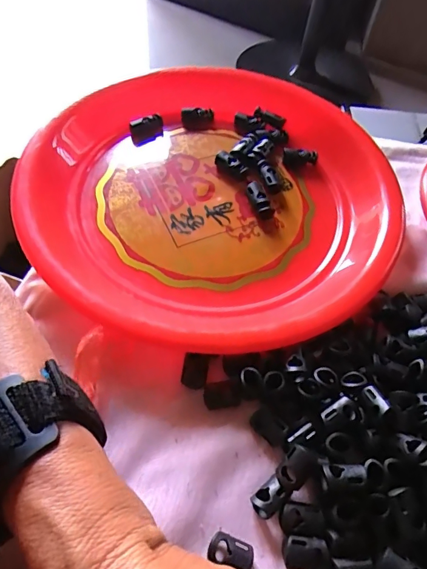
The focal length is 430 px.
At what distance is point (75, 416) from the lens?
17.4 cm

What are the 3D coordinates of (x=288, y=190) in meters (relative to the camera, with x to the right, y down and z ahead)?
(0.057, -0.072, 0.328)

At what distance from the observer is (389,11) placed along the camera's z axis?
1.222 metres

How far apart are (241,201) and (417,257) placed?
5.10 inches

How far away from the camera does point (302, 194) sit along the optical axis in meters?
0.330

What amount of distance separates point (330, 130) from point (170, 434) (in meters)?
0.265

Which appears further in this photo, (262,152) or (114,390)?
(262,152)

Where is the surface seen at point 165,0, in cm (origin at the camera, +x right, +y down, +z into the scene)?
(-16.1, -94.5, 143.7)

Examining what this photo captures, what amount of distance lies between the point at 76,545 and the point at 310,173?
293 mm

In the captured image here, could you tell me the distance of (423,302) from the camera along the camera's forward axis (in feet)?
0.891

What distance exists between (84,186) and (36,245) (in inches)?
3.03

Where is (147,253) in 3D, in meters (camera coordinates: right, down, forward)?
(-0.045, -0.021, 0.290)

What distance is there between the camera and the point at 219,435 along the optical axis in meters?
0.227

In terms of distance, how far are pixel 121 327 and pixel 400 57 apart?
56.37 inches

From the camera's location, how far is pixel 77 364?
232mm

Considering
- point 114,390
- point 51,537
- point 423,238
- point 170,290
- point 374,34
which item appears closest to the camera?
point 51,537

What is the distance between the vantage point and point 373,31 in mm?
1273

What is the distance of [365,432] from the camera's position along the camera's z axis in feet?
0.722

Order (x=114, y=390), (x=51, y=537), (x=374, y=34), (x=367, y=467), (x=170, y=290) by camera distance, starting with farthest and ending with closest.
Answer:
(x=374, y=34), (x=170, y=290), (x=114, y=390), (x=367, y=467), (x=51, y=537)

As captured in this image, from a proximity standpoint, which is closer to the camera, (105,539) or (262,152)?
(105,539)

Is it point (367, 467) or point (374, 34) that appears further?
point (374, 34)

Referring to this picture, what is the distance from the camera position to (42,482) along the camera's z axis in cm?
15.2

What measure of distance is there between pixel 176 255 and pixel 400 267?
0.494 feet
